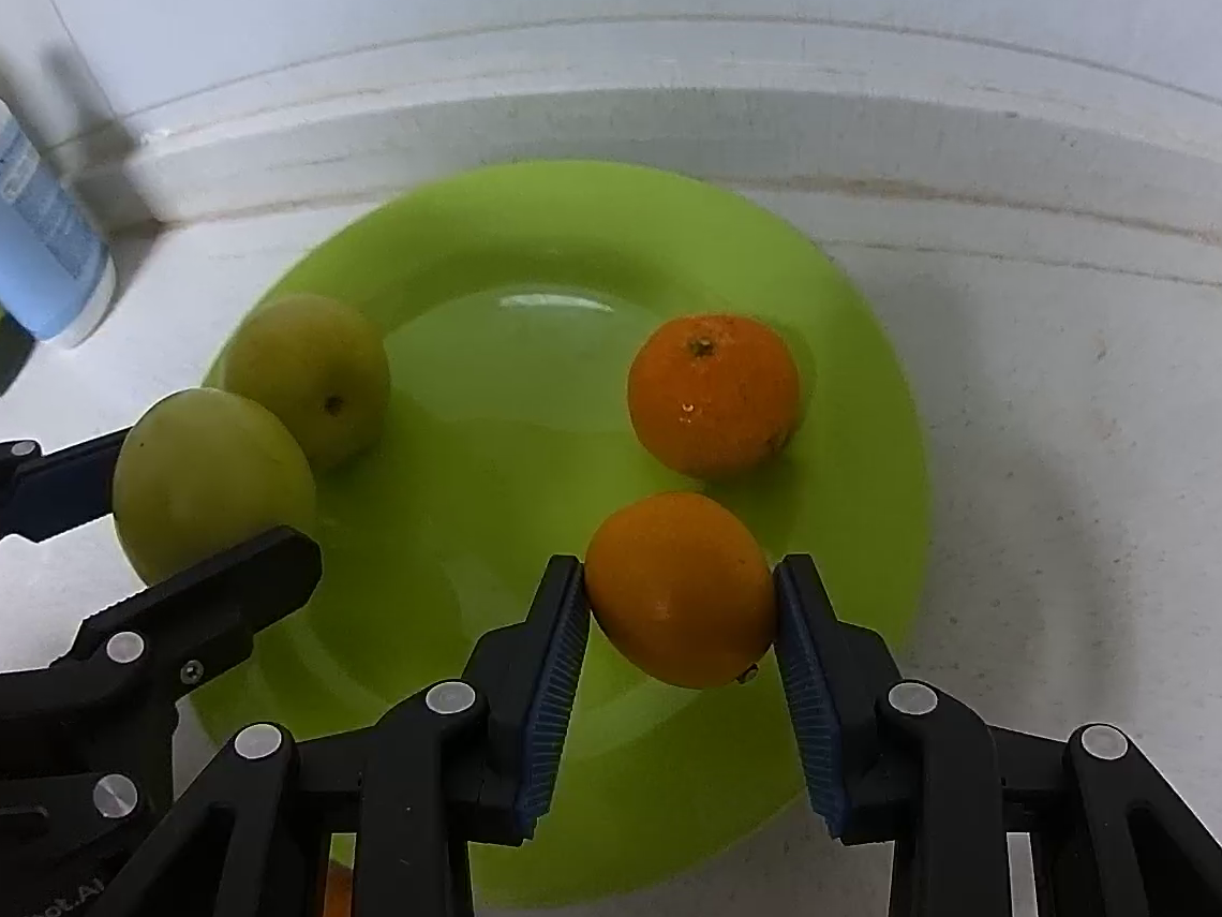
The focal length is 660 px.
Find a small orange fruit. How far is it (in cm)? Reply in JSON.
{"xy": [679, 579], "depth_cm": 10.6}
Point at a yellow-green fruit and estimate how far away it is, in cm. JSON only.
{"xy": [303, 357], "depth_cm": 14.9}
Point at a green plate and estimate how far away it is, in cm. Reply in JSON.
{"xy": [511, 290], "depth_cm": 20.8}
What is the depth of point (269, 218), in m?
0.25
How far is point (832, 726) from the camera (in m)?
0.08
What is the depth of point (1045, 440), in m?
0.18
